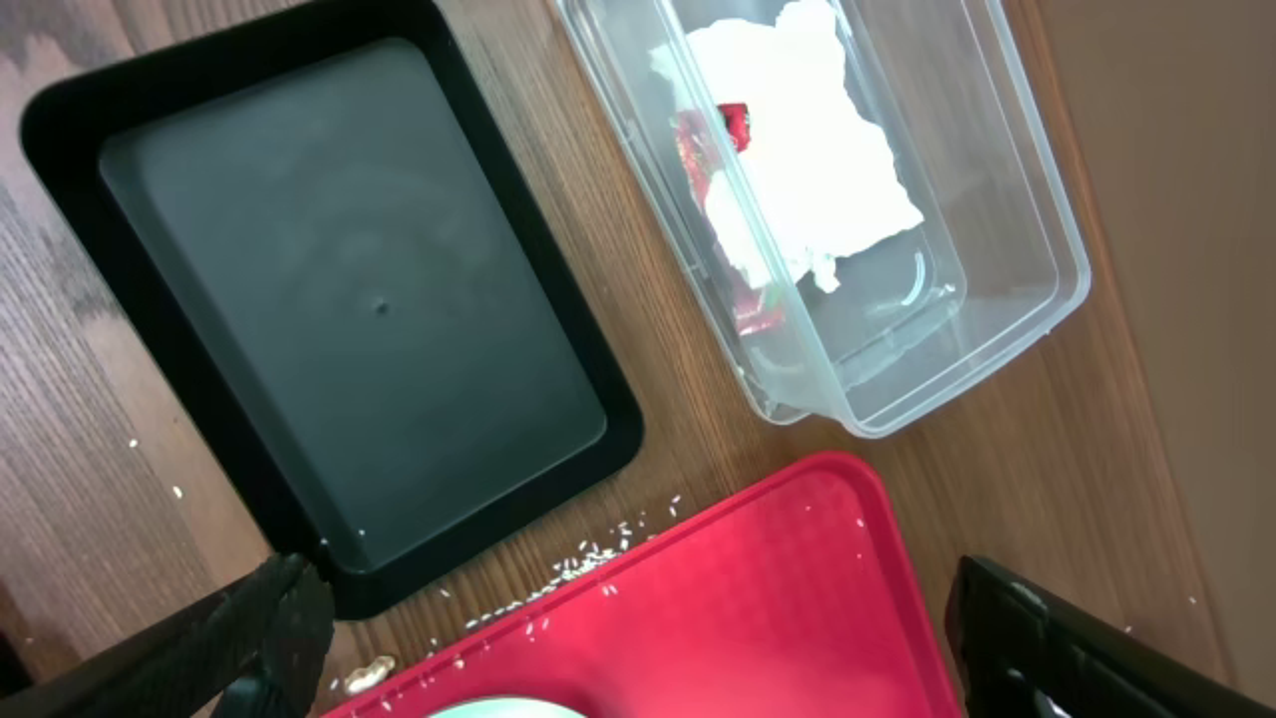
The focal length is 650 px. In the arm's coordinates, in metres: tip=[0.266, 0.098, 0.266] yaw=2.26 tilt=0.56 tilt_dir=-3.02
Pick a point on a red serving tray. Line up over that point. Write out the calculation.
Red serving tray: pixel (760, 621)
Going straight down, the gripper lands at: (474, 422)
Error right in the image ≈ 0.182 m
Error up in the image ≈ -0.132 m
Image right, in the arm's axes = (cos(yaw), sin(yaw)) = (cos(2.26), sin(2.26)) = (-0.636, 0.772)
Image up, in the arm's axes = (-sin(yaw), cos(yaw)) = (-0.772, -0.636)
Move = error right * image right + error up * image up = 0.182 * (-0.636, 0.772) + (-0.132) * (-0.772, -0.636) = (-0.014, 0.224) m
New position = tip + move = (0.266, 0.098) + (-0.014, 0.224) = (0.252, 0.322) m
Distance to move = sqrt((-0.014)^2 + 0.224^2) = 0.224 m
Lined up to begin with (within 0.02 m)? 0.224 >= 0.02, so no
